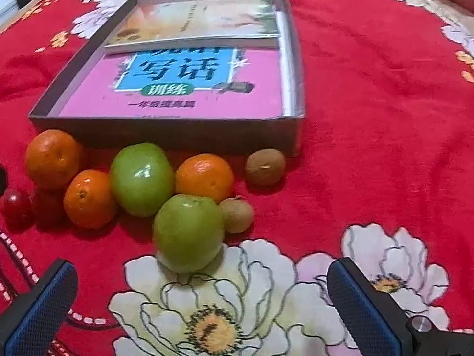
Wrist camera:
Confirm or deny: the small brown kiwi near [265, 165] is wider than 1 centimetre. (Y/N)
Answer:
Y.
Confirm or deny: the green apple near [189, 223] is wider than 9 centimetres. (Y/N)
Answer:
N.
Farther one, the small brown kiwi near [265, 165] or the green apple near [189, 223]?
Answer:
The small brown kiwi.
